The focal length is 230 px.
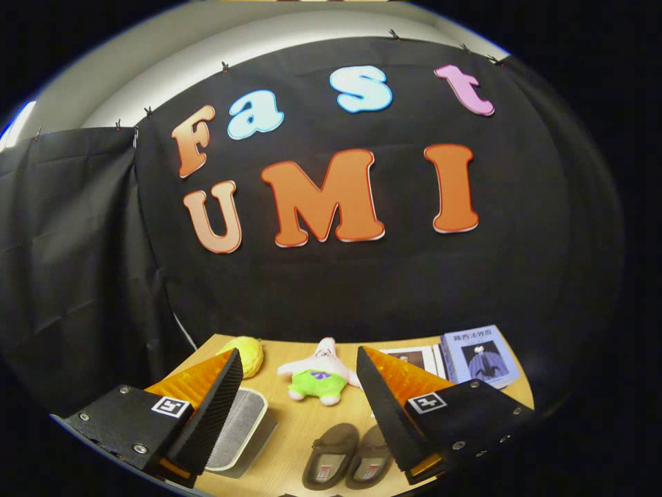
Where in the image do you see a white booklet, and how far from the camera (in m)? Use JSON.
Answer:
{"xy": [414, 359], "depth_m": 0.552}

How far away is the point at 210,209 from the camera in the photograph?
822 mm

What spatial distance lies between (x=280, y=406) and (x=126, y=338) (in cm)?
81.5

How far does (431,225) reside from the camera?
66.5 cm

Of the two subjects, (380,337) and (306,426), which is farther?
(380,337)

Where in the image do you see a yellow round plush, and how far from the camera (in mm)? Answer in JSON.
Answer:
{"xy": [247, 353], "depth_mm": 577}

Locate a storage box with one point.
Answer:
(238, 430)

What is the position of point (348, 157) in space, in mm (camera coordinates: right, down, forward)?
(63, -327, 662)

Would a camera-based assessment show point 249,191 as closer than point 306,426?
No

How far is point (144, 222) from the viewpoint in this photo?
35.43 inches

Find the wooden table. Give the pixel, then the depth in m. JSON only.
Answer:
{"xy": [300, 420], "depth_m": 0.397}

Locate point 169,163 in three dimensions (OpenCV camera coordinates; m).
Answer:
(-0.760, -0.489, 0.817)

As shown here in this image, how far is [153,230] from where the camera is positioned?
928 millimetres

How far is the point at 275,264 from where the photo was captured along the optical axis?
2.678 ft

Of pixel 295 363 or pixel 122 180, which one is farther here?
pixel 122 180

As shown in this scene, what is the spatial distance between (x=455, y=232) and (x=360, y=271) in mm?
353

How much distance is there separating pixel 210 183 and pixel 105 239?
0.621 metres

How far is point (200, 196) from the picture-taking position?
0.816 meters

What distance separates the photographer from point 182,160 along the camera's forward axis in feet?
2.617

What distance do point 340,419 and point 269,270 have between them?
2.075 ft

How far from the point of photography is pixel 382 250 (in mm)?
716
